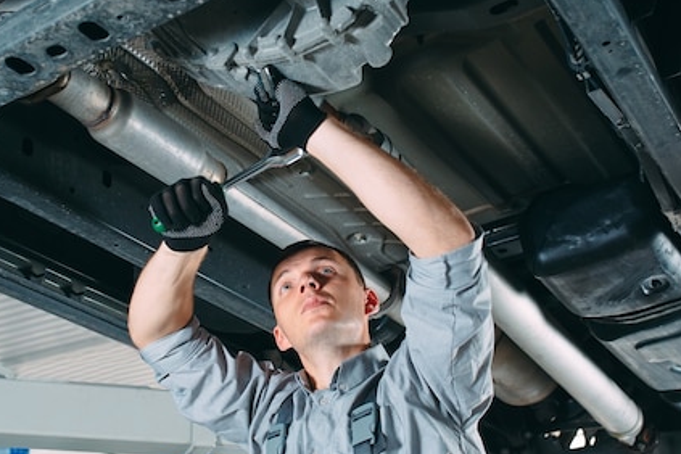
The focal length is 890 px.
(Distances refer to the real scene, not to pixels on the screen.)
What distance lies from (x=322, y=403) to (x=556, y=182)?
890 mm

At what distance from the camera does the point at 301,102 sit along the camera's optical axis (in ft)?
4.56

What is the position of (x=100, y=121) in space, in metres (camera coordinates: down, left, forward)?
(-0.18, 0.42, 1.53)

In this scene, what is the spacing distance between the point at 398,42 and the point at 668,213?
0.68m

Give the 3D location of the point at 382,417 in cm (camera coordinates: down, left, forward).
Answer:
(32, -7, 149)

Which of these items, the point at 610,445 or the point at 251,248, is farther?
the point at 610,445

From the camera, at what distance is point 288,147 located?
141 centimetres

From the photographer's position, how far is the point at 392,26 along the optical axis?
4.35 feet

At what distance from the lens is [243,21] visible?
1.35m

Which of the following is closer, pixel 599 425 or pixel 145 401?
pixel 145 401

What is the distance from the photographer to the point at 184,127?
65.5 inches

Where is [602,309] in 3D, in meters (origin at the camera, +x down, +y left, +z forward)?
(0.21, -0.67, 2.29)

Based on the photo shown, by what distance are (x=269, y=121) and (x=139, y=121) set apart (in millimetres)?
290

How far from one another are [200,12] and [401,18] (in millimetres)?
308

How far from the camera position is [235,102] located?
177cm

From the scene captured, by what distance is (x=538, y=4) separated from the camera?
61.6 inches

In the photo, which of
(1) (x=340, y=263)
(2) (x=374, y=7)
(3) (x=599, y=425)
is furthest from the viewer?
(3) (x=599, y=425)

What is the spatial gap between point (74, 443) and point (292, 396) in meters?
0.87

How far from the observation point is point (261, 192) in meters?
1.91

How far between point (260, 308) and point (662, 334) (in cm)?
115

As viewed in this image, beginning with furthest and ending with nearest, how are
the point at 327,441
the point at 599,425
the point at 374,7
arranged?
the point at 599,425 → the point at 327,441 → the point at 374,7

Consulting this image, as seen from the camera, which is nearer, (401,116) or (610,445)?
(401,116)

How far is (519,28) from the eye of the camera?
5.71ft
